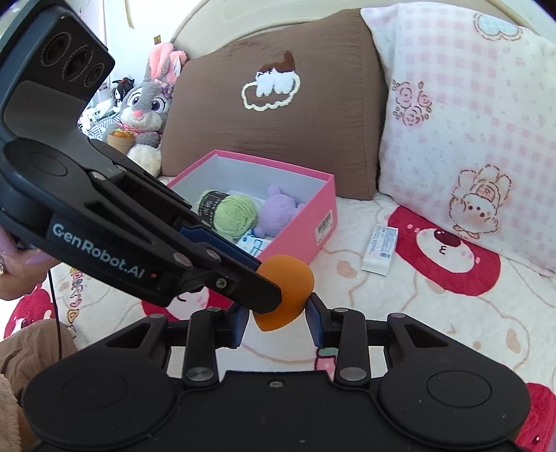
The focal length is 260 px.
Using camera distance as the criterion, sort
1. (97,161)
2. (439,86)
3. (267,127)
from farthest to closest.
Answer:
(267,127), (439,86), (97,161)

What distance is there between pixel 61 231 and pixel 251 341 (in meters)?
0.31

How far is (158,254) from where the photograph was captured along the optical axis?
7.5 centimetres

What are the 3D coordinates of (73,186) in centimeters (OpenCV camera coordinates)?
(-6.6, -1.8, 6.5)

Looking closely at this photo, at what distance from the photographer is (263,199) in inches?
21.04

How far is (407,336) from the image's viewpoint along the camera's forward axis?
72 millimetres

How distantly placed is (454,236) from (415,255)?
0.302ft

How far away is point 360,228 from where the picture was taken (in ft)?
1.41

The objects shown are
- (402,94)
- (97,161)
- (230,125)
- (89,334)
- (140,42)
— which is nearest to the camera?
(97,161)

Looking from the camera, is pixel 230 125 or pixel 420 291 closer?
pixel 420 291

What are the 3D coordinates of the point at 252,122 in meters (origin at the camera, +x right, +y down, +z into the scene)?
(-0.046, -0.244, 0.493)

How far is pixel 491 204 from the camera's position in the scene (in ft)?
0.97

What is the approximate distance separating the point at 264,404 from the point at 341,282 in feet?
1.10

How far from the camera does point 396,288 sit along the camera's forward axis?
338mm

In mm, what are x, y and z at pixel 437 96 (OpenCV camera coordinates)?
(235, -210, 278)

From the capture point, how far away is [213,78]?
542 mm

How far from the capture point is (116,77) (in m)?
1.29

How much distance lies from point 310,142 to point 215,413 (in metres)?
0.46

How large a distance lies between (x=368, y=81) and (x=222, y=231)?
14.30 inches

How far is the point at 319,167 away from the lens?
0.47 m

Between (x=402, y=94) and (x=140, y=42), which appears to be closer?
(x=402, y=94)

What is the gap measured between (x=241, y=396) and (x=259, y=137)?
512 millimetres

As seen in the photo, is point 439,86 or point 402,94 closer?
point 439,86
